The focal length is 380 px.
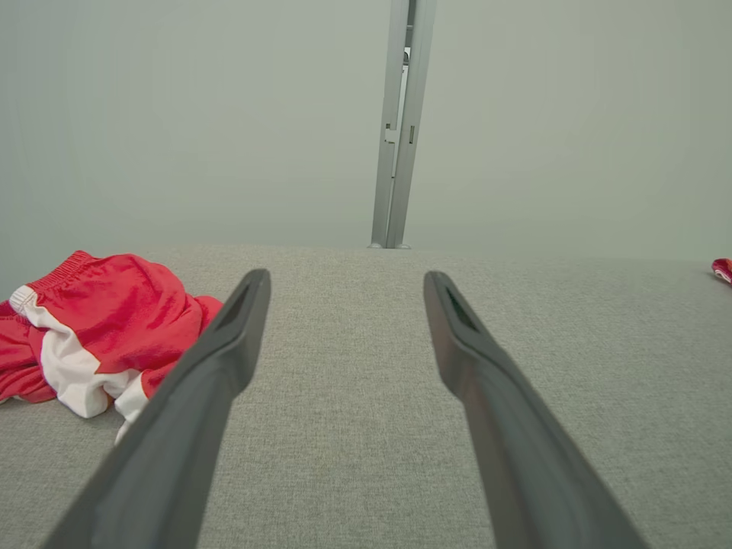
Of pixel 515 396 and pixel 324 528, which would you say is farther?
pixel 324 528

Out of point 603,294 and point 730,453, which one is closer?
point 730,453

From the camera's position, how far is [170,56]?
2.096 ft

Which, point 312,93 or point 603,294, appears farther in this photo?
point 312,93

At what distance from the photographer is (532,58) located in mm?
724

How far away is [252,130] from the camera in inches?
28.30

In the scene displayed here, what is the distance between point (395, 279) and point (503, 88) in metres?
0.541

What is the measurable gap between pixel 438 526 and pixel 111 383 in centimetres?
21.6

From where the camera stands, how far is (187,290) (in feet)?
1.267

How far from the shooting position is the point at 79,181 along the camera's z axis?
0.718 m

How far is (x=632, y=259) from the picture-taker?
57.3 centimetres

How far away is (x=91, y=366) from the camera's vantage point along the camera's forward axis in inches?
10.33

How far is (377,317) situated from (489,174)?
588 mm

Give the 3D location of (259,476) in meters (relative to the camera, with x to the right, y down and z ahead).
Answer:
(-0.064, 0.123, 0.223)

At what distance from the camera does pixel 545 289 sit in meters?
0.444

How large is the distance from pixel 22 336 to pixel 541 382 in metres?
0.413

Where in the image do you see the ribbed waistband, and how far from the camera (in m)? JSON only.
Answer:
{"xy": [65, 268], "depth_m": 0.323}

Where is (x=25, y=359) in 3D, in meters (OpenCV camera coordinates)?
(-0.251, 0.064, 0.249)

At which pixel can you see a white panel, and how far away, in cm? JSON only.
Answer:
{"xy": [69, 367], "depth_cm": 25.2}
